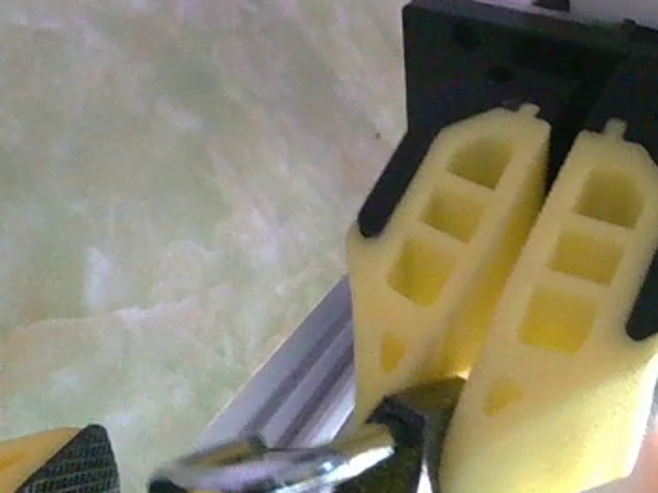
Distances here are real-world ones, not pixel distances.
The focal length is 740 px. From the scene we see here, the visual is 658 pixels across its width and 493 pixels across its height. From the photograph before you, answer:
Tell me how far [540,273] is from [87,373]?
0.195 metres

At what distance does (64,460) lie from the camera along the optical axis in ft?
0.299

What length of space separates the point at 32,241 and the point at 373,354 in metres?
0.184

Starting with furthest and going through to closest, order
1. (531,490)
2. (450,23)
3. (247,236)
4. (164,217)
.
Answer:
(247,236)
(164,217)
(450,23)
(531,490)

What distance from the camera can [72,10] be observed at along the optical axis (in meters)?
0.308

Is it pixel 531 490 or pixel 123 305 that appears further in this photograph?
pixel 123 305

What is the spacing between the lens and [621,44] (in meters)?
0.136

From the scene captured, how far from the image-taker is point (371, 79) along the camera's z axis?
476 millimetres

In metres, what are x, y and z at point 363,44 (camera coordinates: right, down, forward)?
(0.023, -0.134, 0.481)

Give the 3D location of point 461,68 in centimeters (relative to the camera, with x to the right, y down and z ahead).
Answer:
(2.9, -3.9, 15.6)

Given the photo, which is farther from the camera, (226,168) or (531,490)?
(226,168)

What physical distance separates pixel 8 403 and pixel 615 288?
0.201 metres

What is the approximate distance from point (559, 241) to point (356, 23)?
15.56 inches

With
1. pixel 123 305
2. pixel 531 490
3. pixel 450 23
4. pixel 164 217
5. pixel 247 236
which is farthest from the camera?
pixel 247 236

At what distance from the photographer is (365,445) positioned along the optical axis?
3.83 inches

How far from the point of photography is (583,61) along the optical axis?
5.47 inches

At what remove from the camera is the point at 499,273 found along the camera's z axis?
0.417 ft

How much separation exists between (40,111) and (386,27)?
29.4cm

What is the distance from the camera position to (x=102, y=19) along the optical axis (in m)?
0.319

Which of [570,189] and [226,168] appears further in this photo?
[226,168]

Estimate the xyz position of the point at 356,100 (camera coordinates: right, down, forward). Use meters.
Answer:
(0.017, -0.090, 0.454)

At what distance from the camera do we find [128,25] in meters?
0.330
